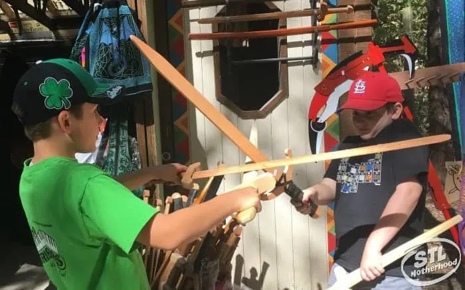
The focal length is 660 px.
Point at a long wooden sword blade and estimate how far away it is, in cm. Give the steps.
Pixel: (325, 156)
Edges: (192, 176), (449, 138)
Span in the image = √((449 - 192)² + (176 - 138)²) = 260 px
Real span ≈ 69.0 cm
Depth = focal length × real span / span in the image = 660 × 69.0 / 260 = 175.2 cm
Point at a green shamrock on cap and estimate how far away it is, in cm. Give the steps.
Pixel: (56, 93)
Edges: (44, 81), (70, 106)
Span in the image = √((70 - 44)² + (106 - 81)²) = 36 px
Real span ≈ 8.4 cm
Depth = focal length × real span / span in the image = 660 × 8.4 / 36 = 154.0 cm
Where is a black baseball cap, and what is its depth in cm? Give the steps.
Pixel: (58, 90)
Edges: (14, 95), (123, 86)
Span in the image = √((123 - 14)² + (95 - 86)²) = 109 px
Real span ≈ 25.5 cm
Depth = focal length × real span / span in the image = 660 × 25.5 / 109 = 154.4 cm
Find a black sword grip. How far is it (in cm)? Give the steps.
Pixel: (299, 197)
Edges: (288, 186), (315, 212)
Span in the image = √((315 - 288)² + (212 - 186)²) = 37 px
Real span ≈ 10.4 cm
Depth = focal length × real span / span in the image = 660 × 10.4 / 37 = 185.5 cm
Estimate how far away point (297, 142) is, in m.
2.420
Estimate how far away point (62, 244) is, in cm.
152.5
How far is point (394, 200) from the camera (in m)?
1.833
